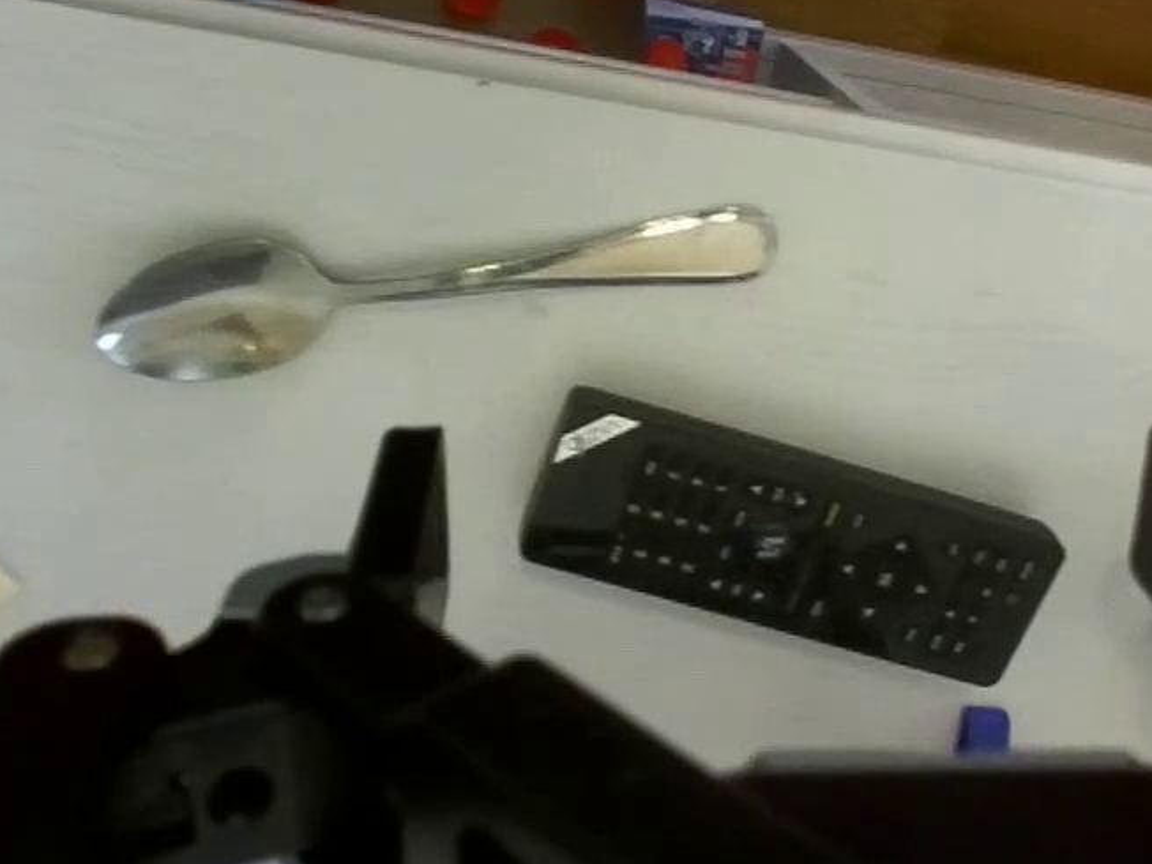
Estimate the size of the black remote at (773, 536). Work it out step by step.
Actual size ~ 15.8 cm
Edges: (540, 468), (1034, 613)
Size in pixels = sqrt((1034 - 540)**2 + (613 - 468)**2) = 515 px
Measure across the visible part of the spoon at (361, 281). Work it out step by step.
Actual size ~ 19.1 cm
Edges: (96, 333), (754, 206)
Size in pixels = sqrt((754 - 96)**2 + (333 - 206)**2) = 670 px
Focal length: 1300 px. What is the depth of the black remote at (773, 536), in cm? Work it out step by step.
Distance from the camera = focal length * actual size / size in pixels = 1300 * 15.8 / 515 = 39.9 cm
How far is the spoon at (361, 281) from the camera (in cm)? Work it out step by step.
Distance from the camera = focal length * actual size / size in pixels = 1300 * 19.1 / 670 = 37.1 cm
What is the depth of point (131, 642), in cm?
10.9
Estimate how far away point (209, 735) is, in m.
0.112
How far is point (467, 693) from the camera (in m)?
0.095
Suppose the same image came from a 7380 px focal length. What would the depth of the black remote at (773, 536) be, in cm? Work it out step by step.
Distance from the camera = focal length * actual size / size in pixels = 7380 * 15.8 / 515 = 226.4 cm
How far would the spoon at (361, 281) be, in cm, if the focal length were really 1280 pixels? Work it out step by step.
Distance from the camera = focal length * actual size / size in pixels = 1280 * 19.1 / 670 = 36.5 cm
